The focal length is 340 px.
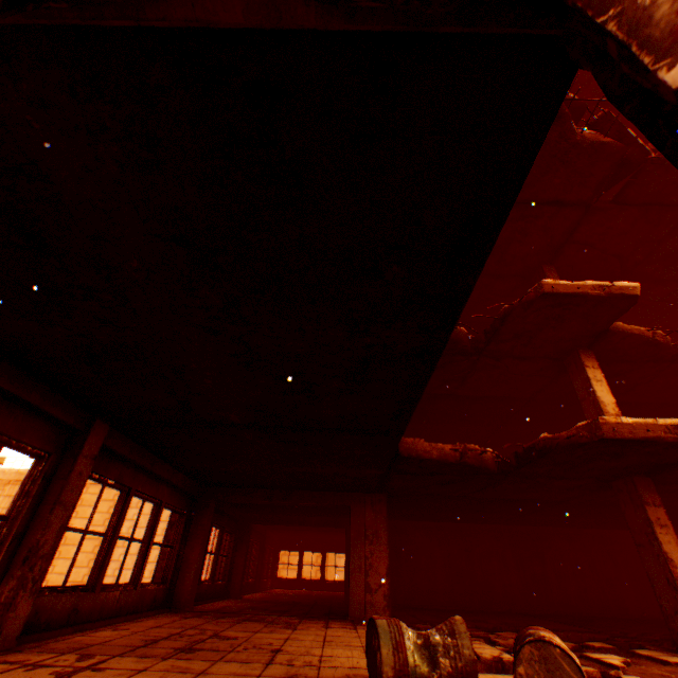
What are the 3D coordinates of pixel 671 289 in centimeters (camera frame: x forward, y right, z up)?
(1086, 1064, 158)

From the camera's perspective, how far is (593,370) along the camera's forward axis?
814 cm

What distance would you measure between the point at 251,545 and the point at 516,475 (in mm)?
13063

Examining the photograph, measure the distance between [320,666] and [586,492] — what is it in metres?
7.70

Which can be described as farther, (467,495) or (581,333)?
(467,495)

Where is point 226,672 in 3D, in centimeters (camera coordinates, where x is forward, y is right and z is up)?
(328, -109, -322)

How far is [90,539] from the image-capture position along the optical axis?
38.6 m

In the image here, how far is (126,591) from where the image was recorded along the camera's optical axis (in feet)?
20.4

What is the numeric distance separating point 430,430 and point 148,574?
40.1m

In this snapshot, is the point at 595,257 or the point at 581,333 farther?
the point at 595,257

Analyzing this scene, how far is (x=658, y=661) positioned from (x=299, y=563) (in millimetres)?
19294

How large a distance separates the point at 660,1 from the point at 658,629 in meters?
13.0

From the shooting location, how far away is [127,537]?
6.33 m

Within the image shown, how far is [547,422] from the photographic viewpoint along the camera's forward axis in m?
12.4

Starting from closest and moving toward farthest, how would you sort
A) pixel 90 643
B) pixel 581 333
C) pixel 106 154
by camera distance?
pixel 106 154, pixel 90 643, pixel 581 333

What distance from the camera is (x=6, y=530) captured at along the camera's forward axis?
157 inches

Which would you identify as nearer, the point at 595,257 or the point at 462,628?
the point at 462,628

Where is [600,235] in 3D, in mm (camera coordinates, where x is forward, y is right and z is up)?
(9203, 7089, 2804)

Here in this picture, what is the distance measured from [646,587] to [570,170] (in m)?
14.5

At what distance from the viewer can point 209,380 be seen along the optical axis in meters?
4.04

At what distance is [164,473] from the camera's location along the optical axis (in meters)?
7.19

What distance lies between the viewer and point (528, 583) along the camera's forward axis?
1208 centimetres

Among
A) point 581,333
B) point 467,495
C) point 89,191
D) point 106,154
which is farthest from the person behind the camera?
point 467,495
